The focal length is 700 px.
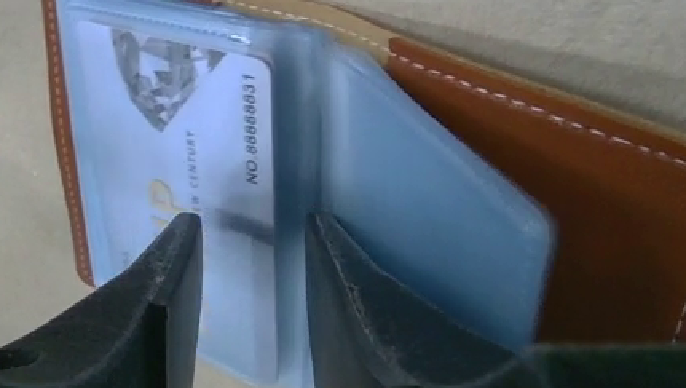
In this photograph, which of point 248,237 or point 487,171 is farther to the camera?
point 248,237

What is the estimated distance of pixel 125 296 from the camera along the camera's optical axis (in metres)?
0.094

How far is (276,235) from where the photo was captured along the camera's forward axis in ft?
0.486

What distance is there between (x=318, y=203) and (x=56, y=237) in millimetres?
119

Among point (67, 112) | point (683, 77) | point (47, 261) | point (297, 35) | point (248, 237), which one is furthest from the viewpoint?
point (47, 261)

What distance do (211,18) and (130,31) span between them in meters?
0.021

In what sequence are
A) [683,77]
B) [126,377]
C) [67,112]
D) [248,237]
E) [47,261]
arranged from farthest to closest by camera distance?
[47,261], [67,112], [248,237], [683,77], [126,377]

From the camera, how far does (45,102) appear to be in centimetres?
19.3

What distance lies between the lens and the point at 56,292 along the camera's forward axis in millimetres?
239

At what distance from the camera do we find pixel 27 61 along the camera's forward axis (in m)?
0.190

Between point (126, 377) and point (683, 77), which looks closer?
point (126, 377)

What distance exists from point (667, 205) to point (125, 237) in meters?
0.125

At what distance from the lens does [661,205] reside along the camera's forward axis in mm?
113

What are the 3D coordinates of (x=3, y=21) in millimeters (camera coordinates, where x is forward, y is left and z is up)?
(188, 98, 50)

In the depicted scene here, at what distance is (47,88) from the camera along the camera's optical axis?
190 mm

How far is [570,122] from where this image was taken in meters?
0.114

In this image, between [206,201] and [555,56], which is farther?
[206,201]

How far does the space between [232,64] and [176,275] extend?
0.155 ft

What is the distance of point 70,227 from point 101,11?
3.62 inches

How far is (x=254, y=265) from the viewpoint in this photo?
155mm

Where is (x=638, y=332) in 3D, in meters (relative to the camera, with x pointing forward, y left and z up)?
(0.125, -0.049, -0.023)

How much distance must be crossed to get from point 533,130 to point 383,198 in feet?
0.100

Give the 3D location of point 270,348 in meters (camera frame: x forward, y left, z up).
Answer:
(0.164, 0.018, -0.036)
